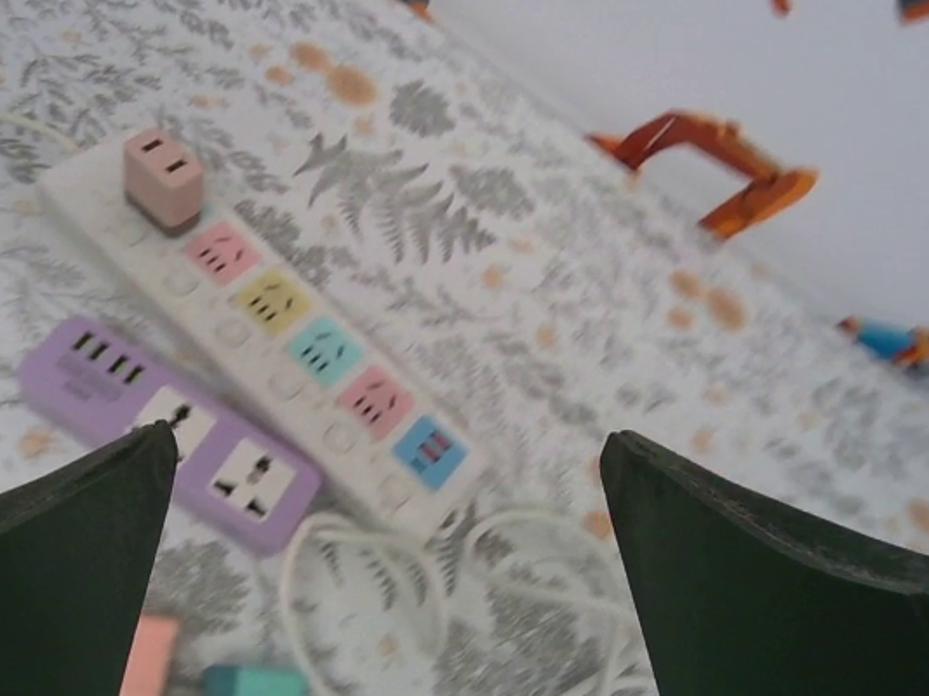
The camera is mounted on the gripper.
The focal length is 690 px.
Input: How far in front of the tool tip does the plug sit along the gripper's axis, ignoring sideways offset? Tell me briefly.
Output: About 22.1 cm.
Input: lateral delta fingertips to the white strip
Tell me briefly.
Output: Close to 5.9 cm left.
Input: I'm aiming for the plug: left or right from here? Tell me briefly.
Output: From what I can see, left.
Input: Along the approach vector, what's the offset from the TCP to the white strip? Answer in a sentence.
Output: It's 17.2 cm.
